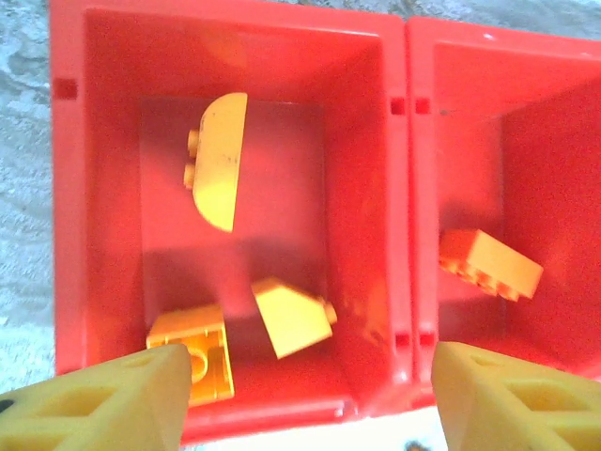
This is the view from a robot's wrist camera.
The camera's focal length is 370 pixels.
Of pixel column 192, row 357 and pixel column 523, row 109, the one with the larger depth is pixel column 523, row 109.
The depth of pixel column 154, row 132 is 18.7 centimetres.
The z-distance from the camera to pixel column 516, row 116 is 22.5 centimetres.
